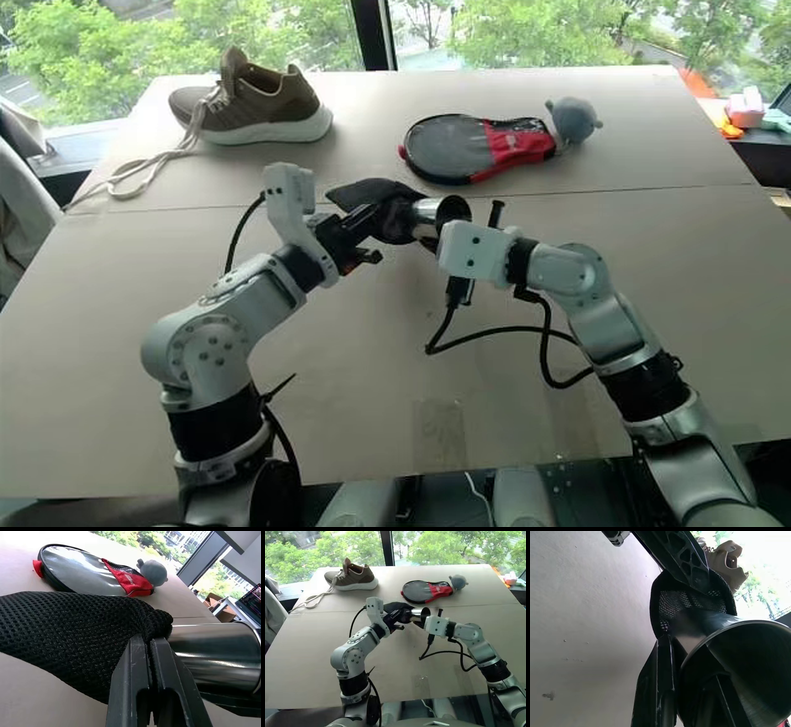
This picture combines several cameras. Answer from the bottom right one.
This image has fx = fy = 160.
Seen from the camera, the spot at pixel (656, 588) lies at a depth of 12.1cm.
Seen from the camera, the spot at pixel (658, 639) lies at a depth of 7.7cm.
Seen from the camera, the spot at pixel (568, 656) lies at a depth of 13.9cm.
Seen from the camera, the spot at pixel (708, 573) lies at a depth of 10.6cm.
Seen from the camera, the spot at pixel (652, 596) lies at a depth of 12.4cm.
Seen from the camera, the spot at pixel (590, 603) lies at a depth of 18.8cm.
